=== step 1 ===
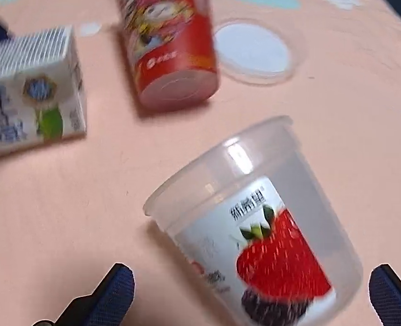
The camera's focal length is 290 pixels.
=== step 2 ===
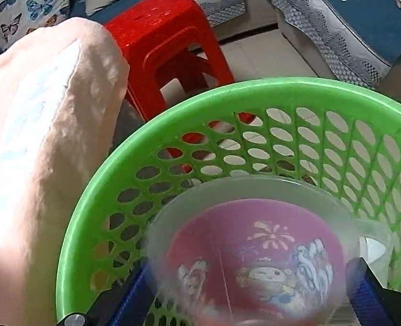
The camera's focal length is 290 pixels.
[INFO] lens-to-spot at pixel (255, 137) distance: 0.251 metres
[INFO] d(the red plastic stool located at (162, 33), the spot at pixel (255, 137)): 0.584 metres
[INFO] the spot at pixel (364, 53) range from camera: 0.675 metres
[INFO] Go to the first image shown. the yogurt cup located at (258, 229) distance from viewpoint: 0.100 metres
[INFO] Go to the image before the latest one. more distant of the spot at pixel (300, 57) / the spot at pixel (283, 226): The spot at pixel (300, 57)
